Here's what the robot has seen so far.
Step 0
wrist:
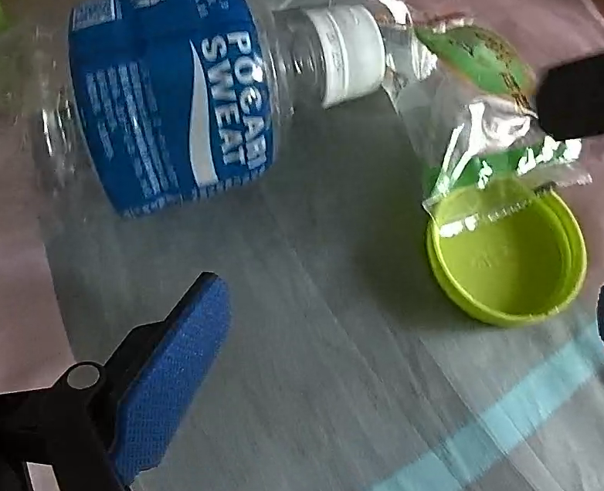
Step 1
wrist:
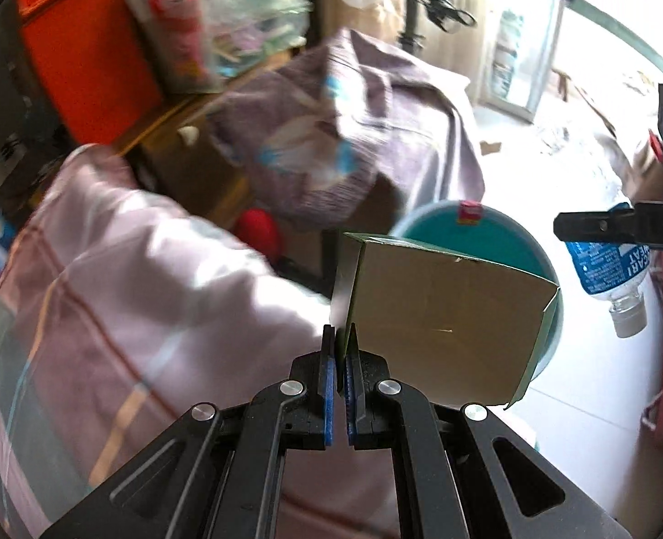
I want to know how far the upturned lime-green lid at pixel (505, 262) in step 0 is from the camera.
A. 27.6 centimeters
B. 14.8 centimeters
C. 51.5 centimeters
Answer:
B. 14.8 centimeters
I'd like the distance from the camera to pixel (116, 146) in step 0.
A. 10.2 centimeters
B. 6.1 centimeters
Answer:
A. 10.2 centimeters
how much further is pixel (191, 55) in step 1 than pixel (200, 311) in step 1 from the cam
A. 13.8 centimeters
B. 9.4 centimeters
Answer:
A. 13.8 centimeters
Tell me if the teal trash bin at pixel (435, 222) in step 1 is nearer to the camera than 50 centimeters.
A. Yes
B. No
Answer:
A. Yes
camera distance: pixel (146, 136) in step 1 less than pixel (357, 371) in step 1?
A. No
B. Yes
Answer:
A. No
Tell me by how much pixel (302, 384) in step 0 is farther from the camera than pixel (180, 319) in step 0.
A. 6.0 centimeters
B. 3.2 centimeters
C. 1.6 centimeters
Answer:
B. 3.2 centimeters
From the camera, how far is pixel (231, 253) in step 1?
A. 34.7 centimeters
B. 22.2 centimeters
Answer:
B. 22.2 centimeters
